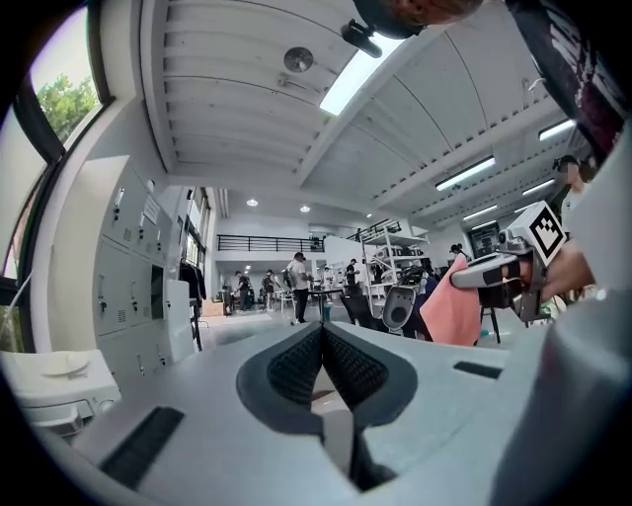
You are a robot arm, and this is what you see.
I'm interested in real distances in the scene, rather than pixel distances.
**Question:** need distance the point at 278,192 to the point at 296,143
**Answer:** 2.6 ft

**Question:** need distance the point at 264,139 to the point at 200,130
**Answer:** 2.5 ft

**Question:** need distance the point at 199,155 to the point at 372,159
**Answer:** 8.1 ft

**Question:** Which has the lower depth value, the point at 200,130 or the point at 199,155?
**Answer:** the point at 200,130

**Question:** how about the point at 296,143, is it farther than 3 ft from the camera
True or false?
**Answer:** true

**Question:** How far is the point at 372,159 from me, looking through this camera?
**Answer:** 6.6 ft

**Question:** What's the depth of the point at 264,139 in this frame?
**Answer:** 5.0 ft

